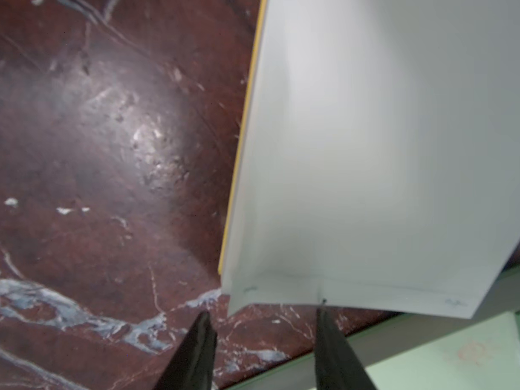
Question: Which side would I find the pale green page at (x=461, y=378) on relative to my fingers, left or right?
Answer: Right

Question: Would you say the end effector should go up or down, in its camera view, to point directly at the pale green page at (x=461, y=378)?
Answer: Down

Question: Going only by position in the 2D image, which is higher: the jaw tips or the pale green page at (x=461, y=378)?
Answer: The jaw tips

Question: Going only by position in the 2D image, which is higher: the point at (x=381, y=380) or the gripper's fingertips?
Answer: The gripper's fingertips

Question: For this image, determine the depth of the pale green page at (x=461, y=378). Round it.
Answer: 0.12 meters

